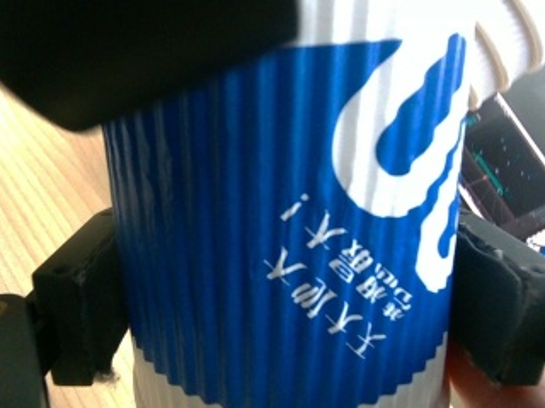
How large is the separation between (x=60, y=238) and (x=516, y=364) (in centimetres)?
17.4

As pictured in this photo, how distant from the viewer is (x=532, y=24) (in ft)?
0.563

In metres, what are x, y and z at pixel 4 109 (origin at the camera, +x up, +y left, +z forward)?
(0.049, 0.138, 0.181)

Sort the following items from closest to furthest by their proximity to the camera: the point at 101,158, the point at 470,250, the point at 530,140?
the point at 470,250
the point at 101,158
the point at 530,140

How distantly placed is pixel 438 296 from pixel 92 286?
2.31 inches

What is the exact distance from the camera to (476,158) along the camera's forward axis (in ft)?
5.747

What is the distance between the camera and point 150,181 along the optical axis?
53 mm

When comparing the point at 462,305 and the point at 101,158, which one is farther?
the point at 101,158

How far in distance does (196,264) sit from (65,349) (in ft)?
0.099

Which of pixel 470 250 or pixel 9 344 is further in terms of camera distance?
pixel 470 250

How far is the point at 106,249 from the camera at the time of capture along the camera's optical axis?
6.9 centimetres

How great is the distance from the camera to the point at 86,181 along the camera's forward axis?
0.656 ft

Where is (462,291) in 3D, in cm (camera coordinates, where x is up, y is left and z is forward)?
(-1.8, -3.8, 7.6)

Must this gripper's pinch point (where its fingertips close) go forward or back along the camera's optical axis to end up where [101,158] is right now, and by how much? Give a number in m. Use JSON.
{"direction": "forward", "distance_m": 0.108}

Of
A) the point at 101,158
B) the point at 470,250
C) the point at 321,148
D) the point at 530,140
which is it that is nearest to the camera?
the point at 321,148

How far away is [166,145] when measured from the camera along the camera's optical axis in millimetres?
50

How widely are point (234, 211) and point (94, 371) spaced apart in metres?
0.042

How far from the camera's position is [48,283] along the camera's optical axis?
0.193 ft

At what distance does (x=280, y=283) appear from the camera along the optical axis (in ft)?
0.174

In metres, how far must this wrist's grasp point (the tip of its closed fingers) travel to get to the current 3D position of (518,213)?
1.944

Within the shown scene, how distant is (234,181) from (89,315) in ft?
0.120

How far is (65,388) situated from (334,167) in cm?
13.2

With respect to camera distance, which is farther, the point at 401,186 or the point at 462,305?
the point at 462,305

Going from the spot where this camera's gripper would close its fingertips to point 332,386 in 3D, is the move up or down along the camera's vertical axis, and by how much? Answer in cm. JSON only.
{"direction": "down", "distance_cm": 2.3}

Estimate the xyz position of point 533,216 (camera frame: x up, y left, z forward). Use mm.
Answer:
(-57, -1159, 1710)

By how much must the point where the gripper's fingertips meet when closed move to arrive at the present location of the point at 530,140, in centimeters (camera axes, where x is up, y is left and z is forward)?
(29.2, -114.5, 160.1)

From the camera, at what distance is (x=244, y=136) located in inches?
1.84
